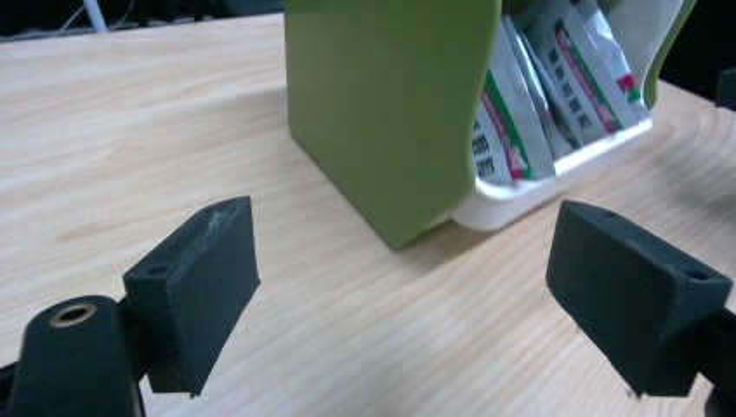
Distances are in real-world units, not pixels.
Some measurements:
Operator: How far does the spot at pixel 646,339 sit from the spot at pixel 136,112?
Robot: 29.4 cm
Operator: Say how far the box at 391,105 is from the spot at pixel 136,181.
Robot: 15.2 cm
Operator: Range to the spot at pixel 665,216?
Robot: 23.7 cm
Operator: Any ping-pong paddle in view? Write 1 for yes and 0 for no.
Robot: 0
